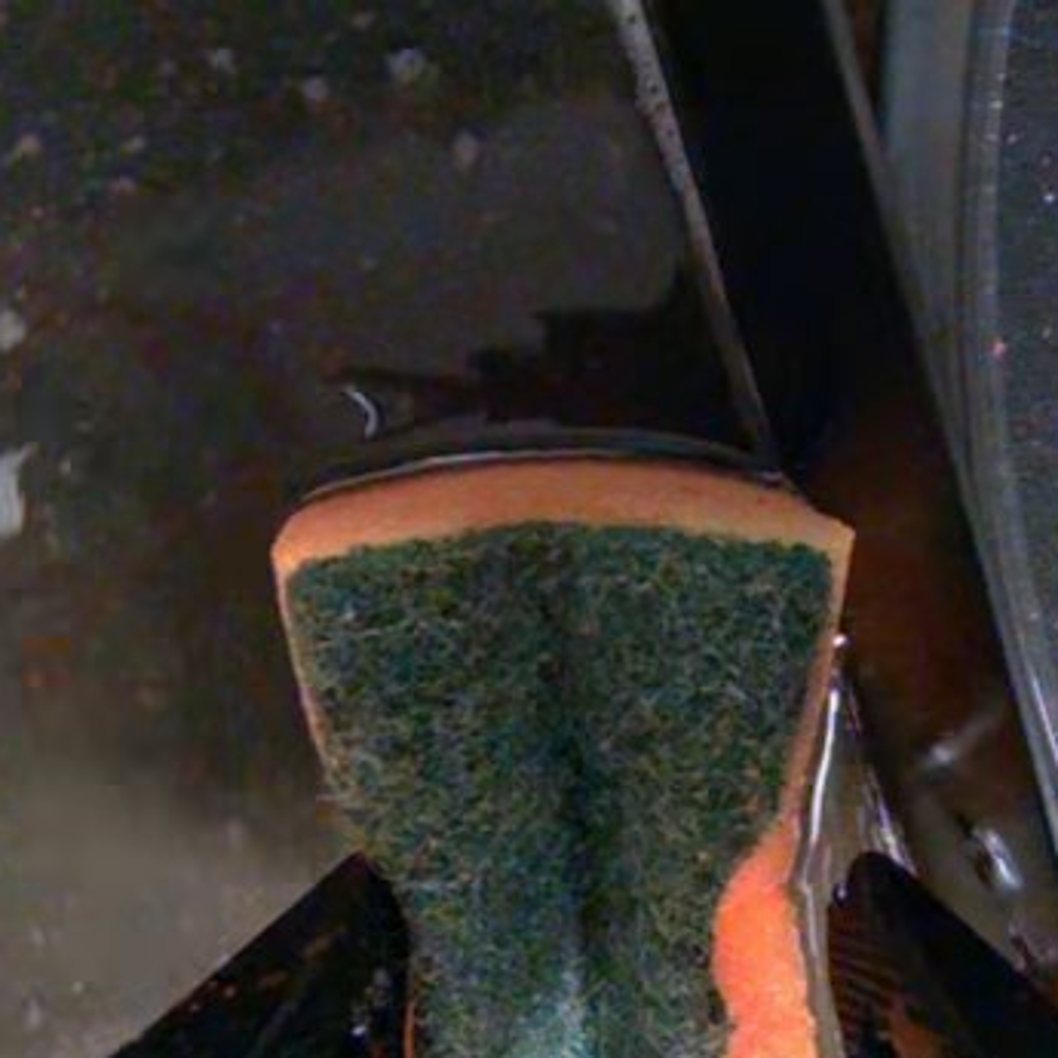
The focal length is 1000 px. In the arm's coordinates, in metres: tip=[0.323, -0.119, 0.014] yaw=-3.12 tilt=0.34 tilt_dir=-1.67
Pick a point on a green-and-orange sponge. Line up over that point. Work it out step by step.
Green-and-orange sponge: pixel (547, 765)
Going straight down, the gripper lands at: (608, 906)
Gap right in the picture ≈ -0.006 m
Gap up in the picture ≈ 0.015 m
Picture right, in the arm's axes = (cos(yaw), sin(yaw)) = (cos(-3.12), sin(-3.12)) = (-1.000, -0.022)
Picture up, in the arm's axes = (-sin(yaw), cos(yaw)) = (0.022, -1.000)
Move = gap right × picture right + gap up × picture up = -0.006 × (-1.000, -0.022) + 0.015 × (0.022, -1.000) = (0.006, -0.015) m
New position = tip + move = (0.323, -0.119) + (0.006, -0.015) = (0.329, -0.134) m
Length of the move = √(0.006² + (-0.015)²) = 0.016 m
Lined up to begin with (within 0.02 m)? 0.016 < 0.02, so yes
